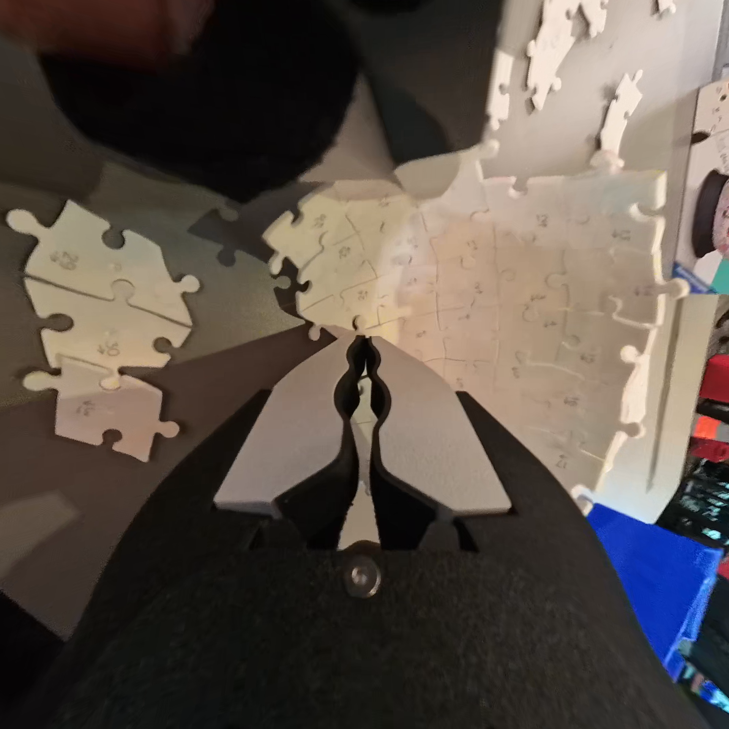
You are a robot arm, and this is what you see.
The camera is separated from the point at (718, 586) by 1915 millimeters.
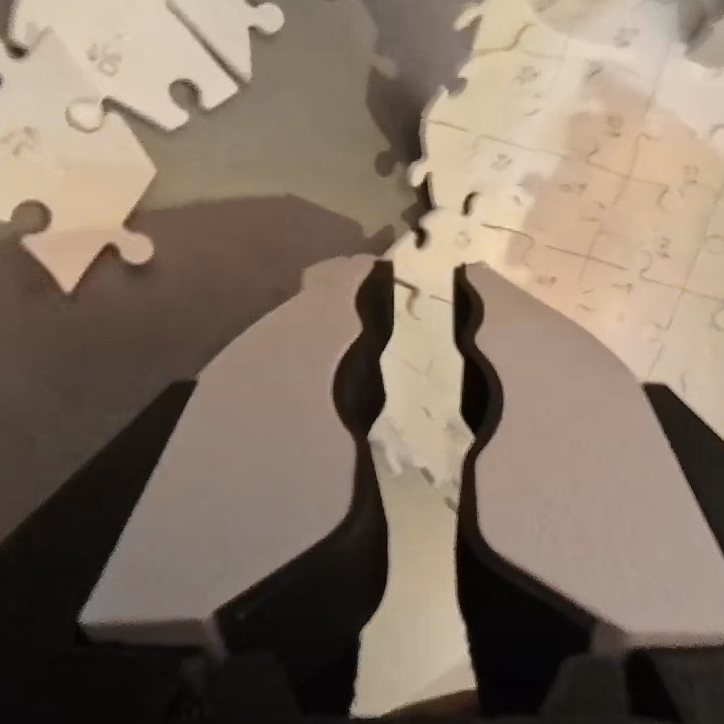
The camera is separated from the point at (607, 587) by 66 millimeters.
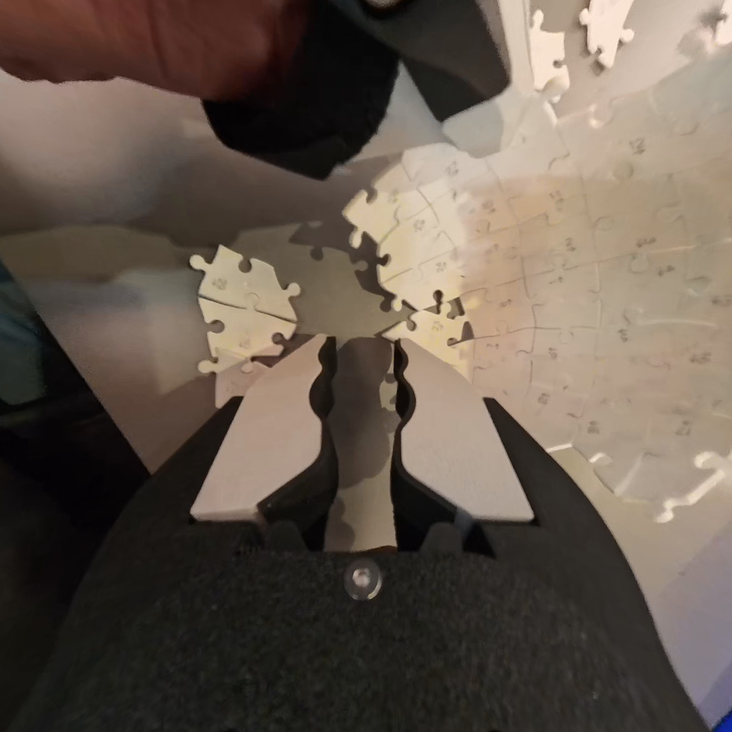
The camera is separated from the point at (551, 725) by 37 millimeters.
